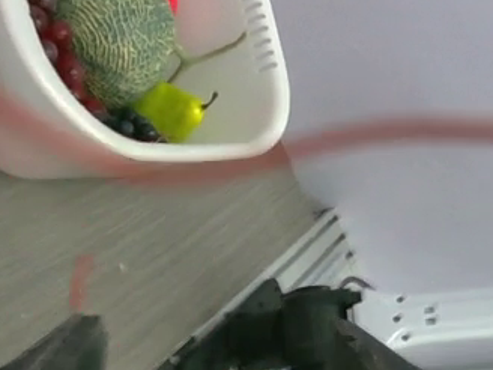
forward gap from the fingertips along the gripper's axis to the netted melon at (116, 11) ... 0.334 m
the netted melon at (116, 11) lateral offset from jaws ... left: 0.075 m
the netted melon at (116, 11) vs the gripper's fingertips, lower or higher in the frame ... higher
